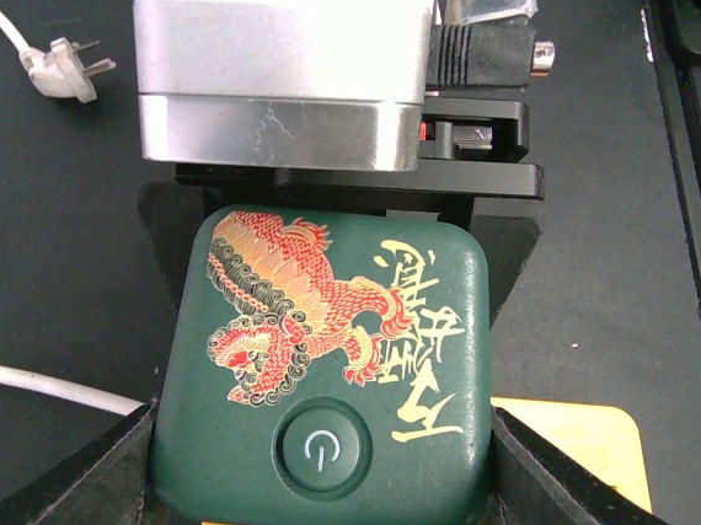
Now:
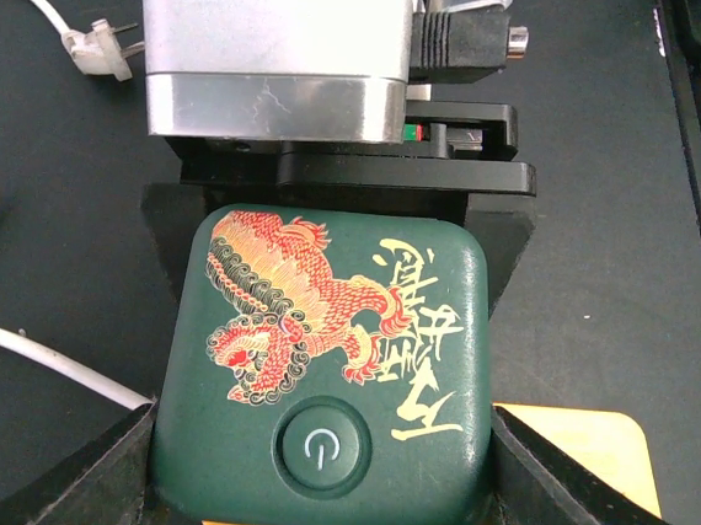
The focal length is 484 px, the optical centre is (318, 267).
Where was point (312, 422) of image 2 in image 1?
moved
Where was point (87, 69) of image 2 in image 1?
[48, 92]
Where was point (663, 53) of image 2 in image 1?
[651, 58]
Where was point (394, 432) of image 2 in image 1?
moved
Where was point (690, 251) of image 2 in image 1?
[679, 271]
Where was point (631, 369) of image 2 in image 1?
[620, 399]
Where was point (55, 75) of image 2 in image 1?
[15, 97]
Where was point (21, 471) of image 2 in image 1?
hidden
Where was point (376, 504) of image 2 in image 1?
moved
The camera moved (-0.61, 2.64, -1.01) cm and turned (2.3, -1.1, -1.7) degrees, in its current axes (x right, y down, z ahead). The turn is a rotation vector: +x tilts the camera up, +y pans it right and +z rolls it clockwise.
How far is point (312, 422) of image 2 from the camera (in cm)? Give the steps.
In image 1: it moved, so can't triangulate
Depth ≈ 7.8 cm
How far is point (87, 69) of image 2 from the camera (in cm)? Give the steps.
In image 1: (48, 92)
Lens distortion: small
With the camera's turn undone = (48, 92) rotated by (-2.3, 1.1, 1.7) degrees = (69, 108)
Disparity in y = 108 - 69 = 39 px
Pixels from centre = 108 - 267 = -159 px
Depth = (focal length * move down - pixels from centre * move ahead) / disparity = (484 * 2.64 - (-159) * (-1.01)) / 39 = (1277.76 - 160.59) / 39 = 1117.17 / 39 = 28.6 cm
